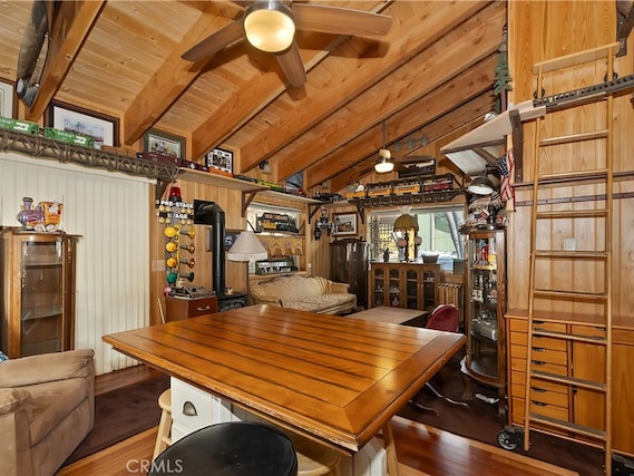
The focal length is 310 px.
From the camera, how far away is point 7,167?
279 centimetres

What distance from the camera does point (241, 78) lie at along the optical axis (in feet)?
12.4

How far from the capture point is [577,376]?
2157 mm

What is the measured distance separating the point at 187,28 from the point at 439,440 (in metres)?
4.11

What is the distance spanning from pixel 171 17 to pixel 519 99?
10.2ft

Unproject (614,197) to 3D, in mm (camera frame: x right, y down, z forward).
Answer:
(2176, -293, 2299)

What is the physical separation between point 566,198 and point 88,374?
381cm

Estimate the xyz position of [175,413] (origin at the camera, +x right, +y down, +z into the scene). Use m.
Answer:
(-0.76, 0.94, 1.65)

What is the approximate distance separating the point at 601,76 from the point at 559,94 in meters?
0.46

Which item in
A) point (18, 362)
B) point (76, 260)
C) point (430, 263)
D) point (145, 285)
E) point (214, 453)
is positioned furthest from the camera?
point (430, 263)

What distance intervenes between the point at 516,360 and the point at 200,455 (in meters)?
2.25

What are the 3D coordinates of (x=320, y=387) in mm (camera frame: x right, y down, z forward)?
(11, 509, 1054)

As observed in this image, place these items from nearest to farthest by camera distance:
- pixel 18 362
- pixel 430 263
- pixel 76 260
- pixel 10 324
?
pixel 18 362 < pixel 10 324 < pixel 76 260 < pixel 430 263

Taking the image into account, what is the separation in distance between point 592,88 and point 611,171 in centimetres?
55

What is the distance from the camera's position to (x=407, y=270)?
596 cm

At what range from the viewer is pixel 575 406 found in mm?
2163

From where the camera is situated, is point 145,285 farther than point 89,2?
Yes

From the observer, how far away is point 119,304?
351cm

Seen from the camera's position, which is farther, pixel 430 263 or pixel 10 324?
pixel 430 263

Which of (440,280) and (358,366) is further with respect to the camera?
(440,280)

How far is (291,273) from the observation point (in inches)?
242

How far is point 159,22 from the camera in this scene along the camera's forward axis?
2.79 metres

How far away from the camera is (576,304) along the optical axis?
95.1 inches
